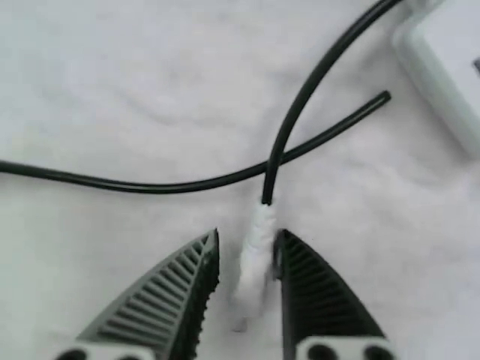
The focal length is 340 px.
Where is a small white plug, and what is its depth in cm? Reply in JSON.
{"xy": [257, 249], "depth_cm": 12.2}
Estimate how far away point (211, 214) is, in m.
0.12
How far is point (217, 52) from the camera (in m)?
0.10
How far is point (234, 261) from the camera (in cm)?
13.2
